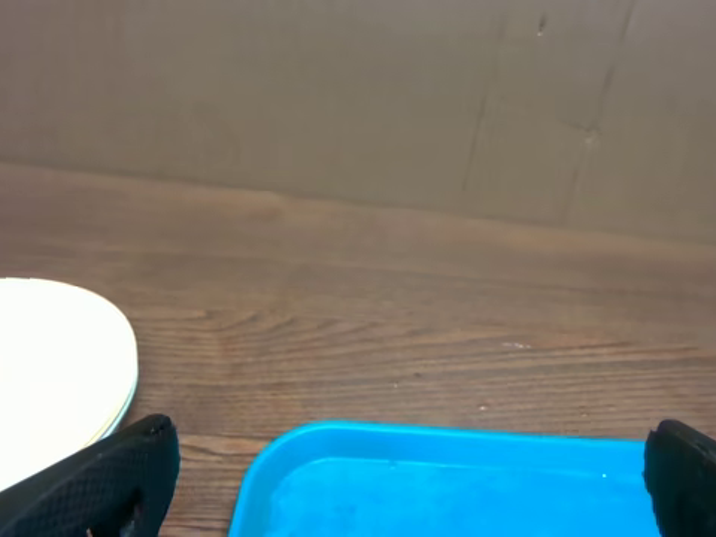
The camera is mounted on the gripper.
- left or right of the jaws: the tray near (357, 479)
- The tray? left.
- How far past the fingertips, in the pointing direction, is the tray?
- 0.122 meters in the pointing direction.
- Hand frame: the tray's up/down offset from the tool axis?
- Nudge it 0.154 meters down.
